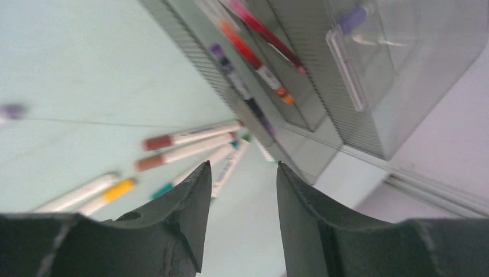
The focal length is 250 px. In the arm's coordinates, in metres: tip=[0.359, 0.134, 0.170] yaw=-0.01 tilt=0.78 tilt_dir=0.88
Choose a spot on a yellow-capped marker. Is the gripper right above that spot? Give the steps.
Yellow-capped marker: pixel (112, 193)
Spot straight below the gripper: (170, 116)
Error right in the picture ~ -0.069 m
Error up in the picture ~ -0.074 m
Picture right, in the arm's axes = (cos(yaw), sin(yaw)) = (cos(-0.01), sin(-0.01)) = (1.000, -0.010)
Picture up, in the arm's axes = (-sin(yaw), cos(yaw)) = (0.010, 1.000)
Move = error right * picture right + error up * picture up = -0.069 * (1.000, -0.010) + (-0.074) * (0.010, 1.000) = (-0.070, -0.073) m
New position = tip + move = (0.359, 0.134) + (-0.070, -0.073) = (0.289, 0.061) m
Distance to move = sqrt((-0.070)**2 + (-0.073)**2) = 0.101 m
Lined up (within 0.02 m)? 0.101 >= 0.02, so no
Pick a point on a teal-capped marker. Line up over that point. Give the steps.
Teal-capped marker: pixel (218, 156)
Spot straight below the gripper: (170, 116)
Error right in the picture ~ 0.055 m
Error up in the picture ~ -0.057 m
Picture right, in the arm's axes = (cos(yaw), sin(yaw)) = (cos(-0.01), sin(-0.01)) = (1.000, -0.010)
Picture up, in the arm's axes = (-sin(yaw), cos(yaw)) = (0.010, 1.000)
Move = error right * picture right + error up * picture up = 0.055 * (1.000, -0.010) + (-0.057) * (0.010, 1.000) = (0.054, -0.058) m
New position = tip + move = (0.359, 0.134) + (0.054, -0.058) = (0.413, 0.076) m
Distance to move = sqrt(0.054**2 + (-0.058)**2) = 0.079 m
Lined up already (within 0.02 m)? 0.079 >= 0.02, so no
